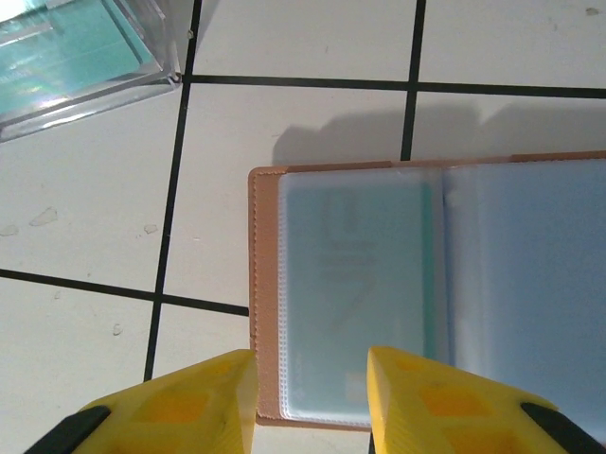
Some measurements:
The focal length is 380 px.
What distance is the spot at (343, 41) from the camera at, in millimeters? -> 158 mm
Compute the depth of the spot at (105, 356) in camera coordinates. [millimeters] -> 168 mm
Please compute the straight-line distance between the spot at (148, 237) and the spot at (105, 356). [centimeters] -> 5.7 cm
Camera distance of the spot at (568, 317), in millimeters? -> 129 mm
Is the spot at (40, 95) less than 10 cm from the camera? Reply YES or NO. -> NO
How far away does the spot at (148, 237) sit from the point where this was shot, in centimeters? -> 16.8 cm
